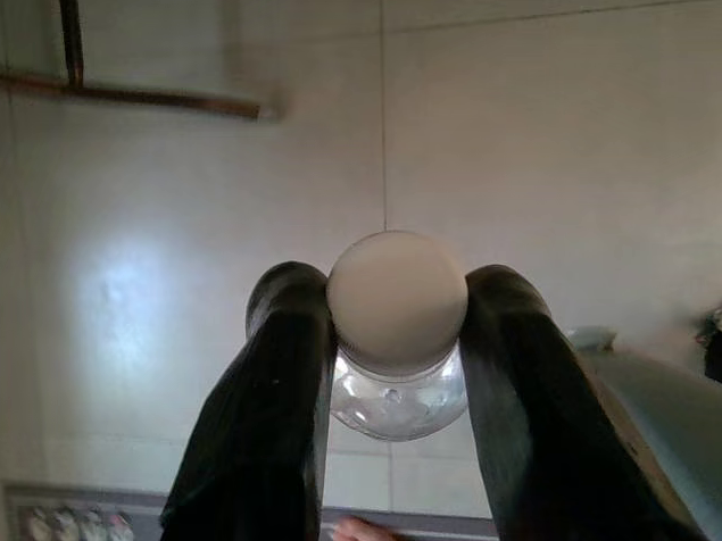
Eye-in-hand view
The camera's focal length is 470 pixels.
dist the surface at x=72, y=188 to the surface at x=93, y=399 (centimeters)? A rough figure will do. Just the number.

37

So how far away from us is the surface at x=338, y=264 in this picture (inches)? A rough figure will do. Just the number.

4

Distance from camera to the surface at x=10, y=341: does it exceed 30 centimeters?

Yes.

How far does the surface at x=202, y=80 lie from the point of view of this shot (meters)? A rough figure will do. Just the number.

0.72

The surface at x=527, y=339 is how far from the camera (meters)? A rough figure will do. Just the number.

0.07

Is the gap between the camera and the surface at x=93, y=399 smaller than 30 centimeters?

No.

